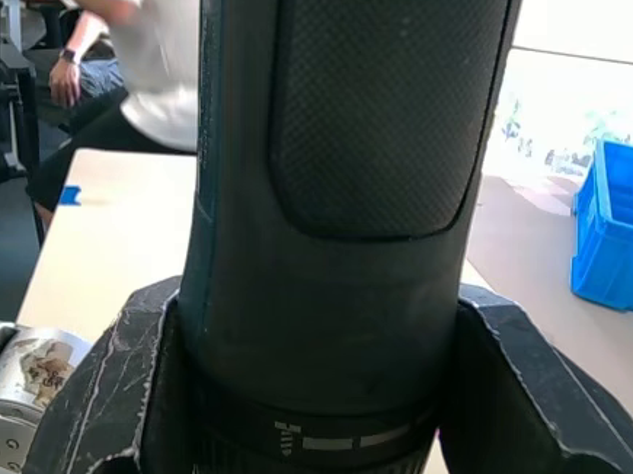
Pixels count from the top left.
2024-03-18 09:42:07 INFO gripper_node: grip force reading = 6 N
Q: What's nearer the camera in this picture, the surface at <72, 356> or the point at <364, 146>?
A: The point at <364, 146>.
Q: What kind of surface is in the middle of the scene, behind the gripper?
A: A pale, cream-coloured tabletop
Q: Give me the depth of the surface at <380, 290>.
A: 65 millimeters.
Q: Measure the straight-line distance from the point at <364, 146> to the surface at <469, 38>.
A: 15 millimeters.
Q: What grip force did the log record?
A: 6 N
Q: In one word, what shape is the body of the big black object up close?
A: Cylindrical
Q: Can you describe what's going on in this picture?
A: A gripper with dark, worn-looking pads is holding a large black cylindrical object with a textured panel, right in front of the camera. Behind it is a pale tabletop with a bit of blue tape on it, and someone in a light top is at the upper left. A blue plastic bin stands off to the right near a bright area.
